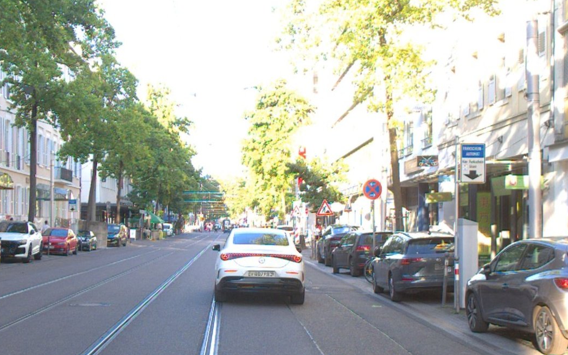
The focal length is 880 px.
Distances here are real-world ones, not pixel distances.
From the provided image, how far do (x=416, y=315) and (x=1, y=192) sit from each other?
139 feet

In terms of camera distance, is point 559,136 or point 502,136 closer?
point 559,136

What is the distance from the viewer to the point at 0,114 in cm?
5364

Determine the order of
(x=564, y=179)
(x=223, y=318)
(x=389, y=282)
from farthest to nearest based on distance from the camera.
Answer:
(x=564, y=179) → (x=389, y=282) → (x=223, y=318)

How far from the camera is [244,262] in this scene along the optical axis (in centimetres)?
1645

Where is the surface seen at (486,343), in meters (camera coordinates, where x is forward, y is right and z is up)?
(12.40, 2.84, -2.23)

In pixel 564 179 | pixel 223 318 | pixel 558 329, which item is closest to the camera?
pixel 558 329

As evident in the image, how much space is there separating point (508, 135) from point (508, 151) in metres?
0.47

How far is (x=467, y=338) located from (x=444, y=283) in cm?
533

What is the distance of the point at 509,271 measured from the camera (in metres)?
12.8

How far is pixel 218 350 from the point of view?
35.4 feet

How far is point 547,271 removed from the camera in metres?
11.6

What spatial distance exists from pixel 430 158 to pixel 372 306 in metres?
20.2

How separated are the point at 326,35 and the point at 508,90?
24.9ft

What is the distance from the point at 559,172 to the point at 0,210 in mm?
38596

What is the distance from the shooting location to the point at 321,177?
43.8 meters

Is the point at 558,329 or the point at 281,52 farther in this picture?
the point at 281,52

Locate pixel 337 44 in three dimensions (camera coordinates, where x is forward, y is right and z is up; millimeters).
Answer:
(23784, 1422, 3388)

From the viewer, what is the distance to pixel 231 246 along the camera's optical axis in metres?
17.0

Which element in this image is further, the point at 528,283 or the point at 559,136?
the point at 559,136

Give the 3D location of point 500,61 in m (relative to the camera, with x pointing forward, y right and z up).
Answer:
(29.72, 7.17, 3.66)

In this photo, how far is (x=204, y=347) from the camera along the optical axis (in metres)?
11.1

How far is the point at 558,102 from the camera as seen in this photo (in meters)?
23.6
